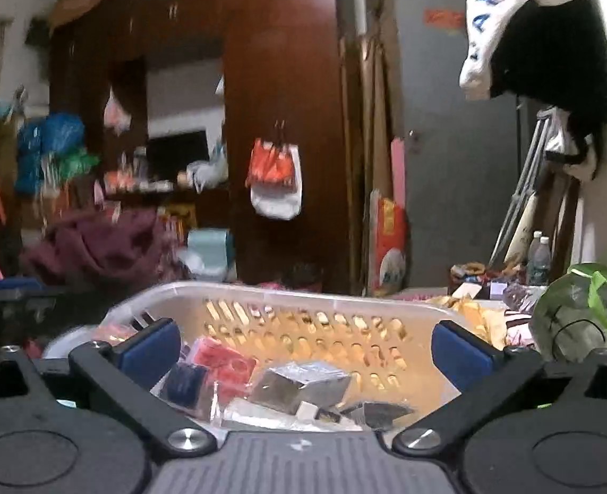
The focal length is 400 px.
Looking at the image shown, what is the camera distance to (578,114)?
881 mm

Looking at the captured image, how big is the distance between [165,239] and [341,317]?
98.5 cm

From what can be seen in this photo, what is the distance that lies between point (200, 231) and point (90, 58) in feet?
5.955

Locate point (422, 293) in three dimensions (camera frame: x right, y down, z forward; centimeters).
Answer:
(75.0, 29.4, 240.6)

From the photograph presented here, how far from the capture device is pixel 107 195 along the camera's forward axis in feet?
9.100

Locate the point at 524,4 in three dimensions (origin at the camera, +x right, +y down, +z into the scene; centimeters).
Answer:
(61.2, -66.2, 81.6)

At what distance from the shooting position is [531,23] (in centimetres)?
84.6

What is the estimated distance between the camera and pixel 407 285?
2.613m

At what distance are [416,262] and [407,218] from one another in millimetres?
308

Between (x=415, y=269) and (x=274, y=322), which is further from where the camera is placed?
(x=415, y=269)

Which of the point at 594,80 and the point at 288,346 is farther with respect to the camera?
the point at 594,80

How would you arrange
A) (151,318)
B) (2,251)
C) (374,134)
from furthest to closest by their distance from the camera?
(374,134) > (2,251) > (151,318)

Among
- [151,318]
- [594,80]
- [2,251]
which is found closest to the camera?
[151,318]

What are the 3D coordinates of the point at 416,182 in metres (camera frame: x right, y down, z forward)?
(0.742, -0.418, 2.505)

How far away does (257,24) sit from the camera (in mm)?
2230

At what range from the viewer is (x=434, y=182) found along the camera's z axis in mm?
2470

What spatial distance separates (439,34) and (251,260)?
196.0 centimetres

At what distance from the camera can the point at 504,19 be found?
0.807 meters

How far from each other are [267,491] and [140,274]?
3.233 ft

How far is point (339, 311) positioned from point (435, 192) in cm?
233.7

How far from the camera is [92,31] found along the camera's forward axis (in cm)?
262.7

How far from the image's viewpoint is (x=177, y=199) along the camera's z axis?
2.724 meters

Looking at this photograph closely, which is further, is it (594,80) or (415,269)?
(415,269)
